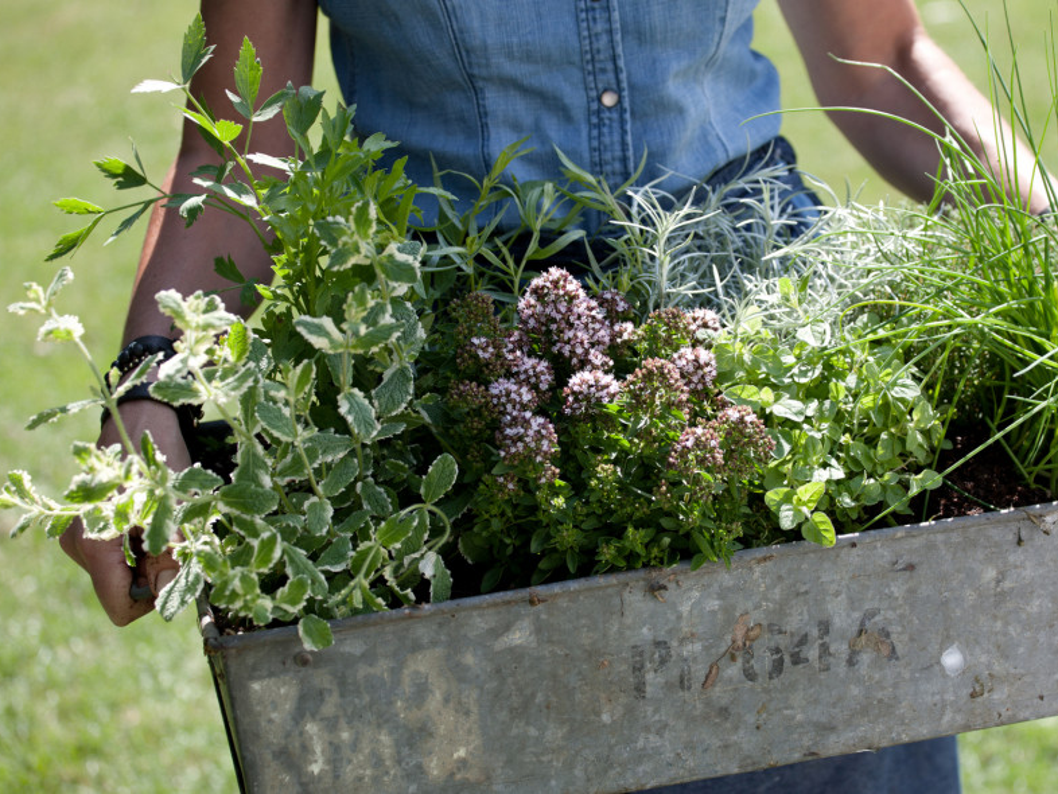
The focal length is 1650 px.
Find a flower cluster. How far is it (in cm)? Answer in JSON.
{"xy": [595, 432], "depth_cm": 100.2}
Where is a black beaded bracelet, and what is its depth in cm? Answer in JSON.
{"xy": [144, 394], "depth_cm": 102.0}
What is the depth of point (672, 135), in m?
1.234
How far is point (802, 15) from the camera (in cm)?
132.1
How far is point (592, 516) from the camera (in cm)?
98.2
